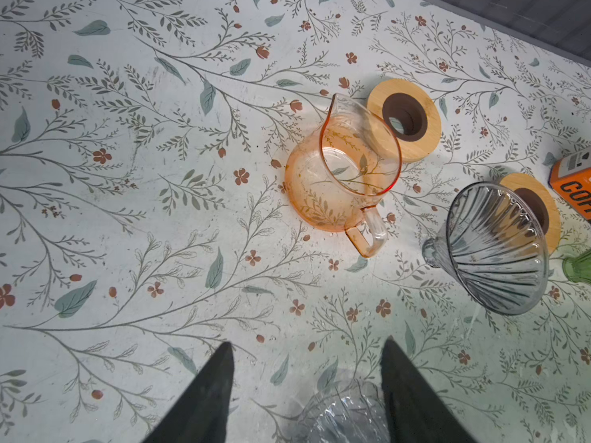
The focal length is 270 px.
Are you pointing at the orange pitcher closely enough that the miss is under 23 mm? Answer yes or no. no
distance from camera to the orange pitcher? (in millimeters) ~316 mm
